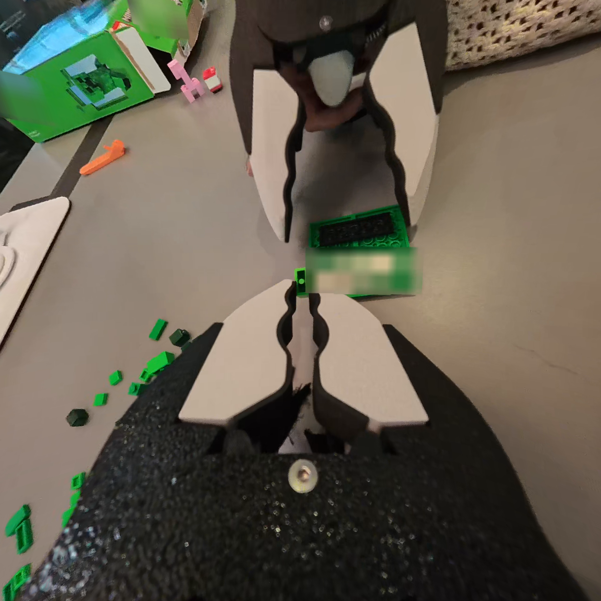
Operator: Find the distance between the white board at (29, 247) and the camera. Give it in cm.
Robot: about 30.2 centimetres
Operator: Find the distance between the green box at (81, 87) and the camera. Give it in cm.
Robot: about 35.8 centimetres
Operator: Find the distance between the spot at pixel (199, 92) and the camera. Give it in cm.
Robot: about 32.8 centimetres
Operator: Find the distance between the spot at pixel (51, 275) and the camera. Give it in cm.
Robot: about 27.4 centimetres
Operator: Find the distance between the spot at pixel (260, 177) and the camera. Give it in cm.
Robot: about 15.3 centimetres
